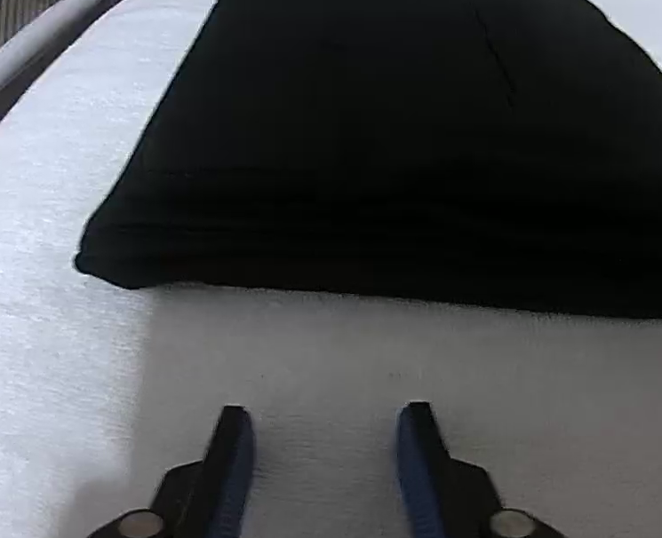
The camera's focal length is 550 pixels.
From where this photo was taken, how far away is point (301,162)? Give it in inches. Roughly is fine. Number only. 5
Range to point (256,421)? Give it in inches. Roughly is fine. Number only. 5
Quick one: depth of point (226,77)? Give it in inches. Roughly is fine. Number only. 7
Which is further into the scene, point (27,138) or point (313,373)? point (27,138)
